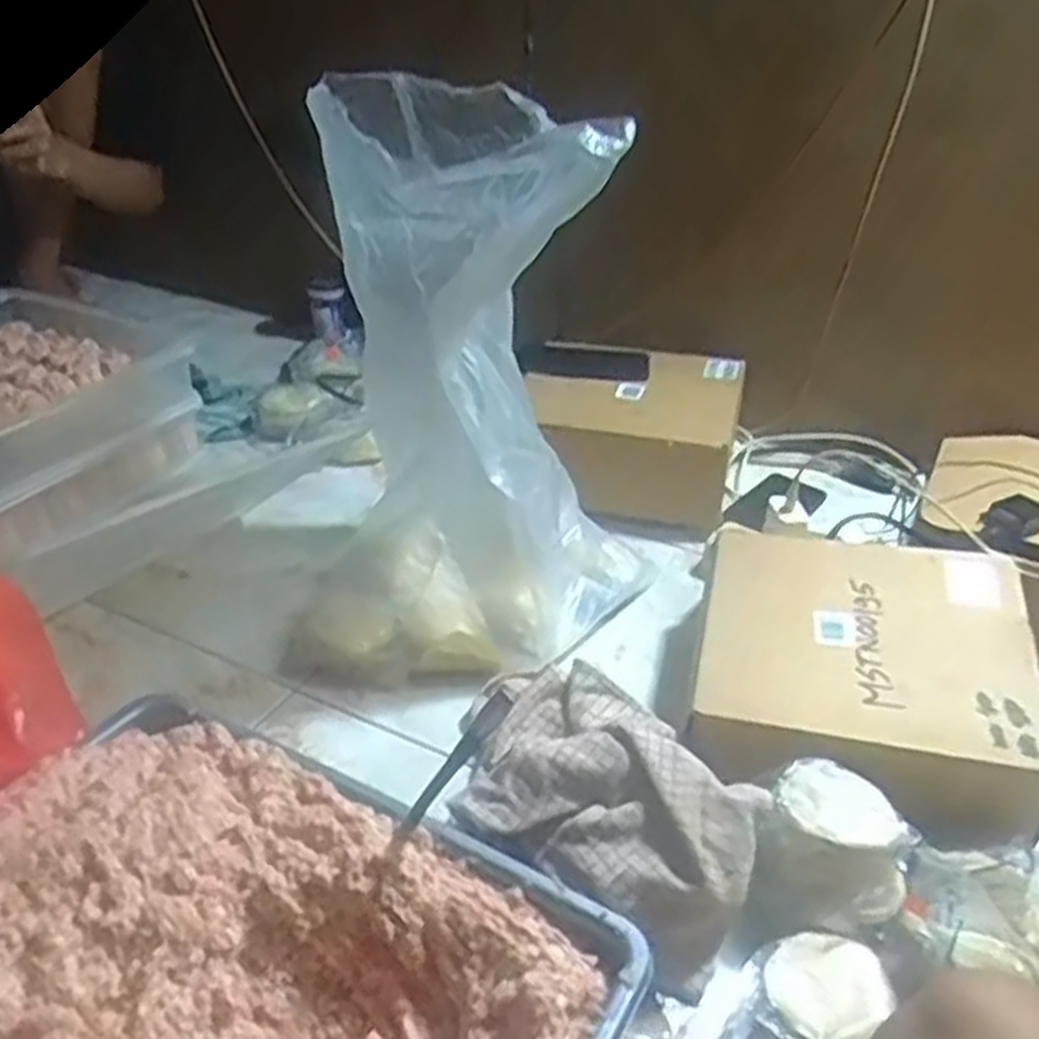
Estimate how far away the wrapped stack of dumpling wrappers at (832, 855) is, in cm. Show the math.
Endpoints: (829, 760), (829, 931)
Actual size ≈ 11.7 cm
Size in pixels = 931 − 760 = 171 px
Focal length ≈ 1020 px
Distance from the camera = focal length × actual size ÷ size in pixels = 1020 × 11.7 ÷ 171 = 69.8 cm
